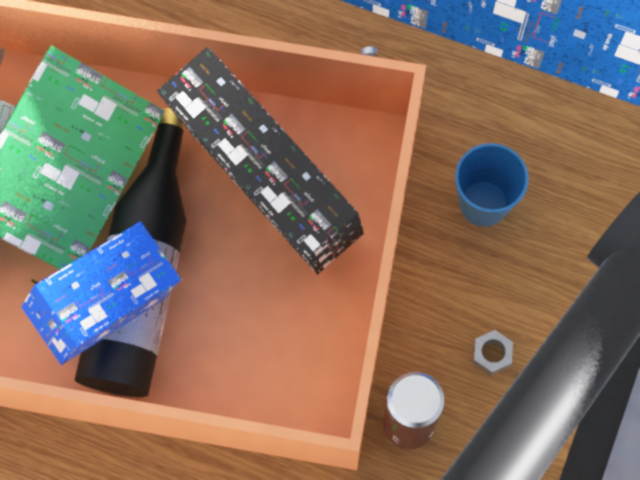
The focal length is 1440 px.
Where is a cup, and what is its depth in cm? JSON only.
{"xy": [490, 183], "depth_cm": 154.9}
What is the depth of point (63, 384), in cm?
148.8
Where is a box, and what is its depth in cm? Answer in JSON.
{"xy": [262, 160], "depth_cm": 135.7}
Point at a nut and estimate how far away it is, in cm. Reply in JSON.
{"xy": [497, 341], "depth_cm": 148.6}
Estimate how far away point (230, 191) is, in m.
1.55
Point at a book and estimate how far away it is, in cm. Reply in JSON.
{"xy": [68, 157], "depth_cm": 146.2}
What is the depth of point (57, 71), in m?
1.46
